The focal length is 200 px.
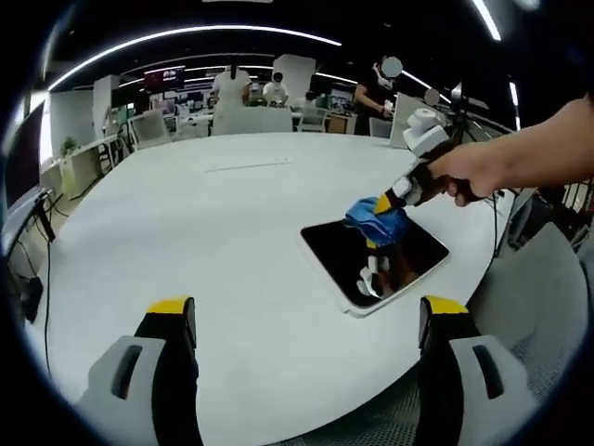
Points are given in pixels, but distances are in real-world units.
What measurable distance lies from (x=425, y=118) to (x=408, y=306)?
266 mm

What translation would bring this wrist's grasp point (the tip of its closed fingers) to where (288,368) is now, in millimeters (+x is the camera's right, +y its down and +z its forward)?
(-12, 85, 21)

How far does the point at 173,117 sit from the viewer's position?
2175 millimetres

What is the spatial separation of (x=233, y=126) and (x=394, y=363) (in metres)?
1.28

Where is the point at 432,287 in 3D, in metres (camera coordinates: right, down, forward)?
(0.186, 0.095, 0.230)

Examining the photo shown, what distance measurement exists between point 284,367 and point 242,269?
13.7cm

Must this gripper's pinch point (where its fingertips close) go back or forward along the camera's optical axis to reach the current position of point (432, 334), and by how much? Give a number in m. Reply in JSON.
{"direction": "back", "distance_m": 0.058}

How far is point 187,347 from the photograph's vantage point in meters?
0.06

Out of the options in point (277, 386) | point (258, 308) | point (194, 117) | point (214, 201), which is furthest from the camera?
point (194, 117)

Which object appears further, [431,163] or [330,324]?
[431,163]

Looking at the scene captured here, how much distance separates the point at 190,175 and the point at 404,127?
3.977 feet

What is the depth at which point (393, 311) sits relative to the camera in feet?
0.66

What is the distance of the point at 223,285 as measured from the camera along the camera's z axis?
21.8 cm

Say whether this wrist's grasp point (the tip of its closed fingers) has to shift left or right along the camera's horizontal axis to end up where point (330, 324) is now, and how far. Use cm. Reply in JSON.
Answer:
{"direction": "right", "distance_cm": 3.1}

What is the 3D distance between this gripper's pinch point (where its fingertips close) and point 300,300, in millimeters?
97

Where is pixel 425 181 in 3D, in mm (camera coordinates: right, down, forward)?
(178, -59, 246)

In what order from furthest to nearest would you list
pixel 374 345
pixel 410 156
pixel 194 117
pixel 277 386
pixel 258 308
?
1. pixel 194 117
2. pixel 410 156
3. pixel 258 308
4. pixel 374 345
5. pixel 277 386

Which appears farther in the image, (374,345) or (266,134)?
(266,134)

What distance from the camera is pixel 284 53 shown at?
137.18 inches

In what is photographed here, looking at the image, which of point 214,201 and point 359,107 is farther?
point 359,107

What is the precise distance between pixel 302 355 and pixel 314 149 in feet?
2.70

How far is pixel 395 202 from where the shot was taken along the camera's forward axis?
0.29 meters

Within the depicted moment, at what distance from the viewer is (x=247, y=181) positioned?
1.591 feet

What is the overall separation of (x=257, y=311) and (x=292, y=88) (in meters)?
5.02

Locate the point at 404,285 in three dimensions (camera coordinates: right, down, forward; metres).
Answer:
(0.134, 0.085, 0.229)

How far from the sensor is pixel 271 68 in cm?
377.5

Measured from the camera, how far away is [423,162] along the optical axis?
24.3 centimetres
